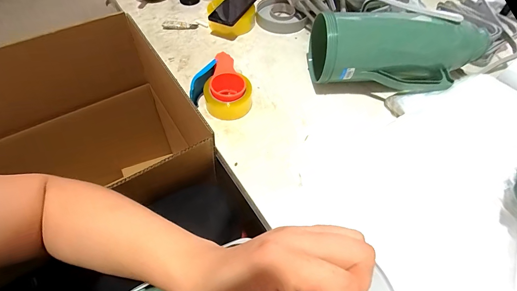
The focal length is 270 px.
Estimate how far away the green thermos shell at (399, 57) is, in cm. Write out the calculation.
Edge pixels: (309, 36), (484, 53)
Physical span parallel to the image plane ≈ 39.5 cm
Apparent span = √((484 - 309)² + (53 - 36)²) = 176 px
Depth = focal length × physical span / apparent span = 270 × 39.5 / 176 = 60.6 cm
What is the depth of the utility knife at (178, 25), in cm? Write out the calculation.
Edge pixels: (161, 25), (198, 25)
Physical span parallel to the image plane ≈ 11.1 cm
Apparent span = 198 - 161 = 37 px
Depth = focal length × physical span / apparent span = 270 × 11.1 / 37 = 81.0 cm
